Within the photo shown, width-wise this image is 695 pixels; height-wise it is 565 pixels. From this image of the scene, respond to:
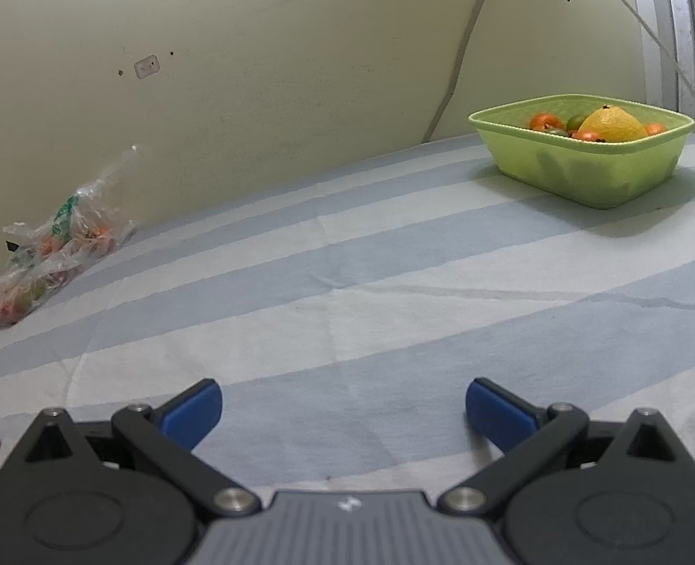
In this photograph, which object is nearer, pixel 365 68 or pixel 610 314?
pixel 610 314

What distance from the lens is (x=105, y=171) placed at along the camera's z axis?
1.484ft

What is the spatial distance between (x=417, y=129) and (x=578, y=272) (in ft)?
1.17

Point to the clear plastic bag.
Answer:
[49, 257]

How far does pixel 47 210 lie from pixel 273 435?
55.5 cm

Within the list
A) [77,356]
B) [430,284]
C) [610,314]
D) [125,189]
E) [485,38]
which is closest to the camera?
[610,314]

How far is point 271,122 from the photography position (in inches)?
18.08

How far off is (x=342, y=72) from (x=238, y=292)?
325mm

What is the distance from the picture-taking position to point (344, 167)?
473 mm

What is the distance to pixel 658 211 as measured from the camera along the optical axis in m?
0.21

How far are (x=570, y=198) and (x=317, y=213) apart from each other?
219 millimetres

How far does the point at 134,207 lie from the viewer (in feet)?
1.60

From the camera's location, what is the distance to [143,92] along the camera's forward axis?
1.346 ft

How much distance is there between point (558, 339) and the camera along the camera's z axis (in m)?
0.16

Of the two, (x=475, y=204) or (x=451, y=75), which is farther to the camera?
(x=451, y=75)

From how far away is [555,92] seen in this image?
46.2 centimetres

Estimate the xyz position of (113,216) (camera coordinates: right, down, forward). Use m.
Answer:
(-0.329, -0.093, 0.473)

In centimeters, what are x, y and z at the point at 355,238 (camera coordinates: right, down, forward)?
(0.6, -3.3, 28.8)
